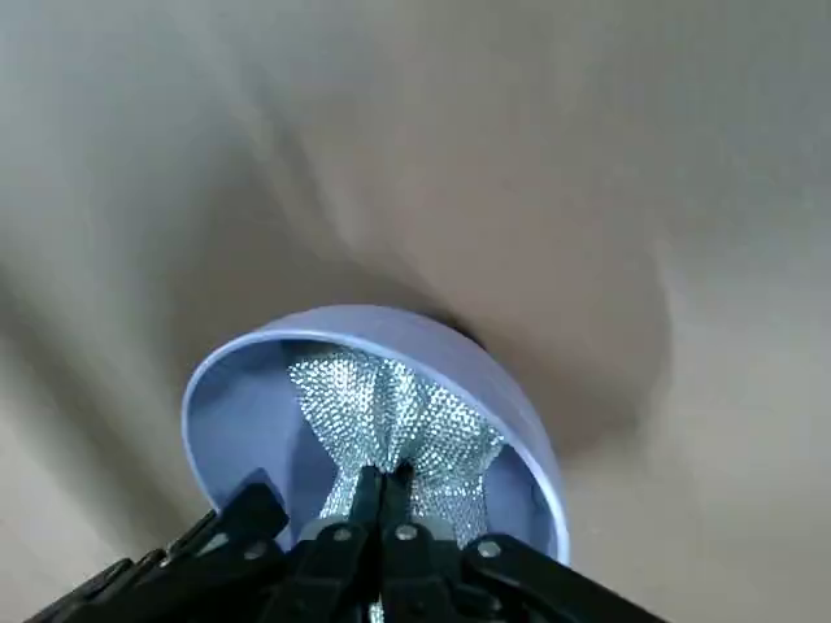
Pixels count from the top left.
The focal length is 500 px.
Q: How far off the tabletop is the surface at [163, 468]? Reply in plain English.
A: Measured up from the tabletop, the surface at [163, 468] is at 0.000 meters.
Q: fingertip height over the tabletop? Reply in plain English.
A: The fingertips are 0.058 meters off the tabletop.
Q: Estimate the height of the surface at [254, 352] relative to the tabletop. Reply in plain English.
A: Relative to the tabletop, the height of the surface at [254, 352] is 0.039 meters.
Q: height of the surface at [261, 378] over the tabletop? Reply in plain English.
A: The surface at [261, 378] is 0.036 meters above the tabletop.
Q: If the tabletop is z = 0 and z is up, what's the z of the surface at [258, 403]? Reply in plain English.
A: The surface at [258, 403] is 0.037 meters above the tabletop.
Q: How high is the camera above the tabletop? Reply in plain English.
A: The camera is 0.154 meters above the tabletop.
